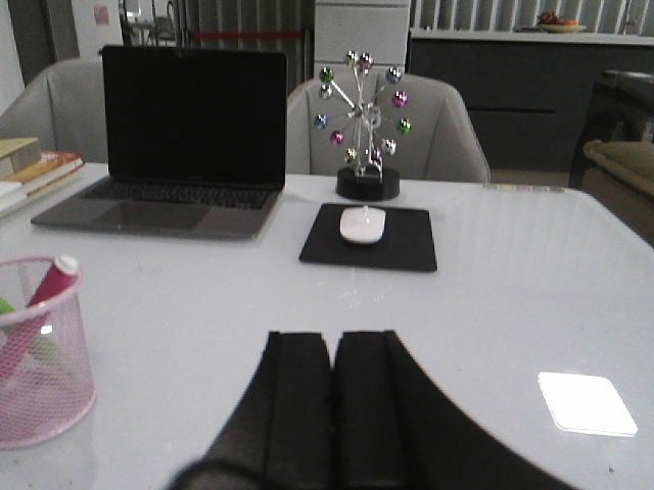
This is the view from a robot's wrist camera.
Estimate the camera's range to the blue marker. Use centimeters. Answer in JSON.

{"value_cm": null}

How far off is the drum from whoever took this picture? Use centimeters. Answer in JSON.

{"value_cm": null}

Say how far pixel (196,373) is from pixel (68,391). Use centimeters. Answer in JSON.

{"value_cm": 9.5}

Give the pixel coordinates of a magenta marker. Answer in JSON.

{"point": [46, 291]}

